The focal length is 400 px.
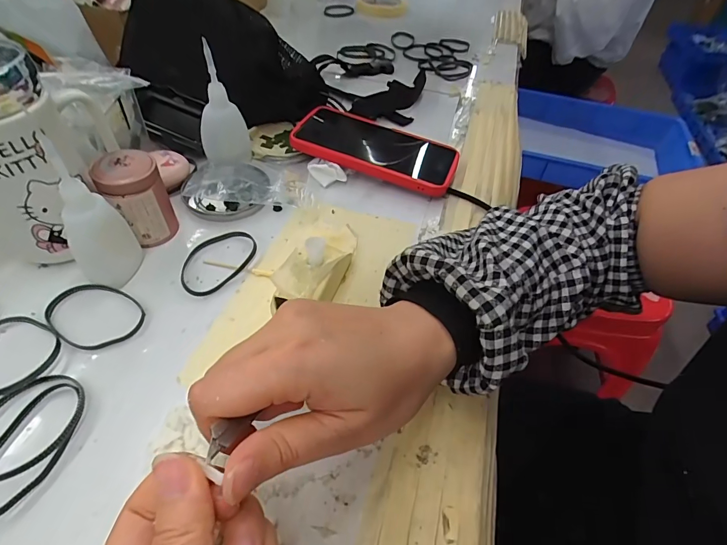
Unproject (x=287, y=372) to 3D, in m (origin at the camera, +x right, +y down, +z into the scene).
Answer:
(-0.031, 0.041, 0.161)

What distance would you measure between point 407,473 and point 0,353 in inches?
10.60

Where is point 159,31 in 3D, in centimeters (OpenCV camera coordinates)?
(-22.3, -26.3, 43.7)

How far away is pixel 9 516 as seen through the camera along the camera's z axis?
202mm

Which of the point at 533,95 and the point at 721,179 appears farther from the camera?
the point at 533,95

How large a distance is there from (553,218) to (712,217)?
0.288 ft

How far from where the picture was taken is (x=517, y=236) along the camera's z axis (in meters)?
0.27

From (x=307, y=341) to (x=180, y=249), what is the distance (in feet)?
0.70

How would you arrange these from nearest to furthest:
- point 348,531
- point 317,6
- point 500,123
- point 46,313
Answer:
point 348,531 → point 46,313 → point 500,123 → point 317,6

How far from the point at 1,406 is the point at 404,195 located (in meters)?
0.34

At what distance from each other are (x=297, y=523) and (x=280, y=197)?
25.8 centimetres

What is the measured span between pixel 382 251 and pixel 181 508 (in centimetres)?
24.5

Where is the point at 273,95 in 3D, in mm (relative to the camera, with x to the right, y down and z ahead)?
(-99, -194, 438)

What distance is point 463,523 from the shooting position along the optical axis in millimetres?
210

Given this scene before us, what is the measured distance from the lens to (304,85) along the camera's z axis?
0.46 metres

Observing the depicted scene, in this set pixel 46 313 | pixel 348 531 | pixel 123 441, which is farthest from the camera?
pixel 46 313

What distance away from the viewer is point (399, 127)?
0.51 metres

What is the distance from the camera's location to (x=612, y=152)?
43.22 inches

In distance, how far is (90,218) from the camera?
0.27 m

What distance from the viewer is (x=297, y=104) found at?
446 mm

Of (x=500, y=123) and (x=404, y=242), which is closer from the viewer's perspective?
(x=404, y=242)

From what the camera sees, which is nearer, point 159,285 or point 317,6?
point 159,285

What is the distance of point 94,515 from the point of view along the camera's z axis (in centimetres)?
20.5
